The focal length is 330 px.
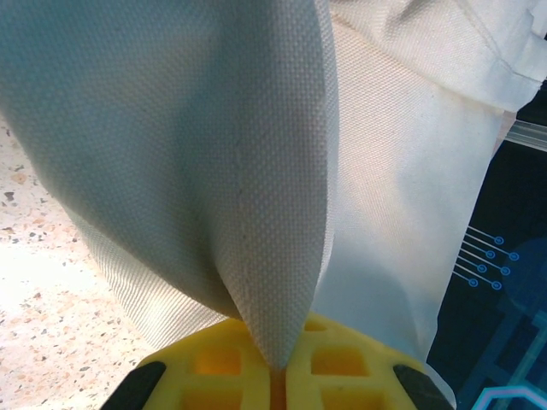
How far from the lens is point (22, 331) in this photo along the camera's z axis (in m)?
0.13

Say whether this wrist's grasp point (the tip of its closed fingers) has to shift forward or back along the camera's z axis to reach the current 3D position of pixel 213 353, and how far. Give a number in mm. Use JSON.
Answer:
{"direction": "back", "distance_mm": 23}

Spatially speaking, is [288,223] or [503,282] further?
[503,282]

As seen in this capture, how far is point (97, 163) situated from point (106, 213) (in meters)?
0.01

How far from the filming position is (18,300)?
0.12m

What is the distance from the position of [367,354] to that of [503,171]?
88.6cm

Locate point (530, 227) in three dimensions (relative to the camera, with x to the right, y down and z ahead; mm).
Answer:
(557, 50, 713)

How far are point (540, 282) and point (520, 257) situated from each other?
2.26 inches

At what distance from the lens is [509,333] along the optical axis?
671 mm

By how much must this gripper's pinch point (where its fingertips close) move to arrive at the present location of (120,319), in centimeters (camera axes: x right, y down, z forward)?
(-7.8, 2.4, 7.3)

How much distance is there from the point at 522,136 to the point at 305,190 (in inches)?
35.38

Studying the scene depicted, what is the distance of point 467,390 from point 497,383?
0.06 meters

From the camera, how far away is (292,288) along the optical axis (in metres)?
0.07

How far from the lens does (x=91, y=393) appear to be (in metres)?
0.17

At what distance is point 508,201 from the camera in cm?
74.8

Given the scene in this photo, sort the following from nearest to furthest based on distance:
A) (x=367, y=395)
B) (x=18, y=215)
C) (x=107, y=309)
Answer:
(x=367, y=395), (x=18, y=215), (x=107, y=309)

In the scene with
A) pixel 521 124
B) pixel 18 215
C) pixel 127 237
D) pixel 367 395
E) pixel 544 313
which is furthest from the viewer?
pixel 521 124

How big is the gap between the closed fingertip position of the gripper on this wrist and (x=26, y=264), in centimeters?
9.8

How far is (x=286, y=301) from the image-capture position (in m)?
0.07

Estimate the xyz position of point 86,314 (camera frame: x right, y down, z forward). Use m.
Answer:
(-0.085, 0.050, 0.150)

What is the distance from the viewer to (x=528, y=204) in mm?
728

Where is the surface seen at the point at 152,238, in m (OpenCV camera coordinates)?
(-0.031, 0.009, 0.084)

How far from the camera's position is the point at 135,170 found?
0.08 metres

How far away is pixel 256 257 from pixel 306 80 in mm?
38

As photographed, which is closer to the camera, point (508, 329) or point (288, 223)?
point (288, 223)

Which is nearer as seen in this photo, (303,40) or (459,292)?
(303,40)

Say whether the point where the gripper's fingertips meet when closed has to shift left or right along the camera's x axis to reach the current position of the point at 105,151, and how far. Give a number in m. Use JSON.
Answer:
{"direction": "left", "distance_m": 0.041}
